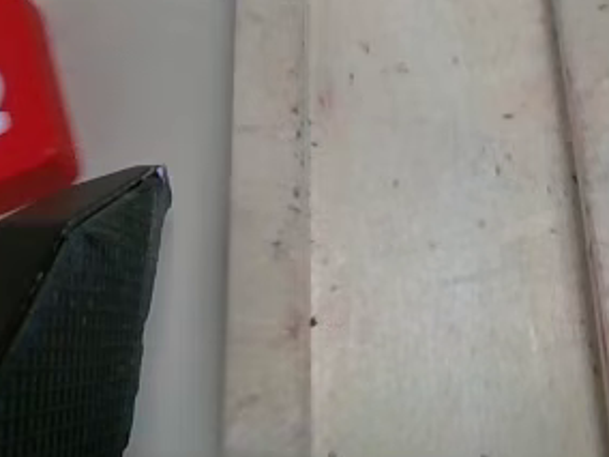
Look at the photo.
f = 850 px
farther object (the spot at (39, 56) | the spot at (13, 397)):
spot at (39, 56)
d(the spot at (391, 114), the spot at (595, 209)) (inches):
1.1
distance the spot at (13, 397) to the spot at (496, 331) (inches):
2.2
measured distance the spot at (399, 436) to the spot at (275, 430) (inches):
0.6
